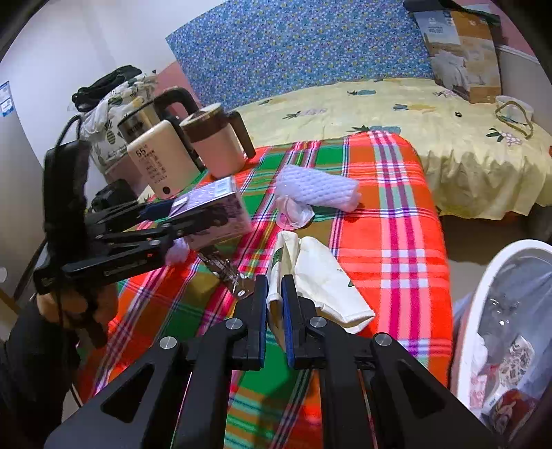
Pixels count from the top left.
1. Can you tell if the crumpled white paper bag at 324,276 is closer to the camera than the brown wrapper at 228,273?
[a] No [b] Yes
b
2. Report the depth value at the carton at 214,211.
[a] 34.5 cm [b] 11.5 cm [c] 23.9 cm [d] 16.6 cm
d
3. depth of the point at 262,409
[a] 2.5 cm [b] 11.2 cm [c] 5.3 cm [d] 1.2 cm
b
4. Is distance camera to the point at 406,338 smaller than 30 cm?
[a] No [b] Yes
b
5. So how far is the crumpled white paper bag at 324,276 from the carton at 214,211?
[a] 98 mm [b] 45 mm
a
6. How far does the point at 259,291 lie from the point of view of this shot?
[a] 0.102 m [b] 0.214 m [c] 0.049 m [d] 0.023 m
a
